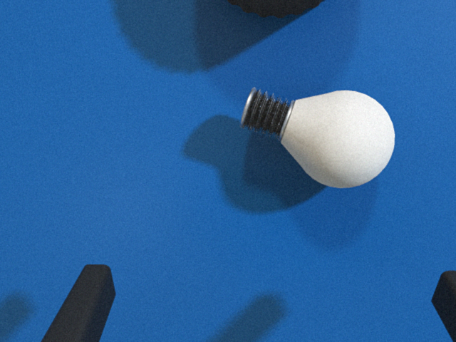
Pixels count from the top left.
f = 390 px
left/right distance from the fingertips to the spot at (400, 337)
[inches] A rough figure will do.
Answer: 2 inches to the right
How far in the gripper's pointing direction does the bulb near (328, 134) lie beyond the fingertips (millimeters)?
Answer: 28 millimeters
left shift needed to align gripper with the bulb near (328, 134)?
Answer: No
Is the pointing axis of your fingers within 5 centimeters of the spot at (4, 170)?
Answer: No
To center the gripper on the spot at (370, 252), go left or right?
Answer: Right
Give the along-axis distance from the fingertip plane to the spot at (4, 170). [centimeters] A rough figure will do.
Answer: 6 centimeters
